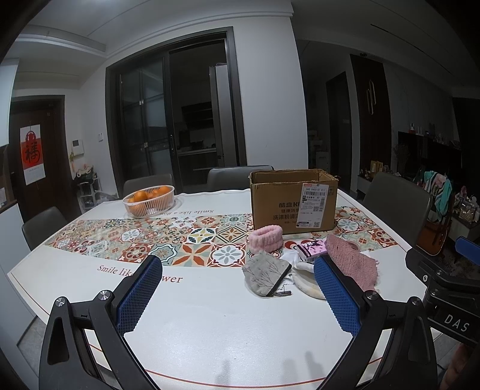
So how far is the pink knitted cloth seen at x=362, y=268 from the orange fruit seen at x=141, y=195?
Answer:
82 cm
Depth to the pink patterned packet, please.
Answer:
36 cm
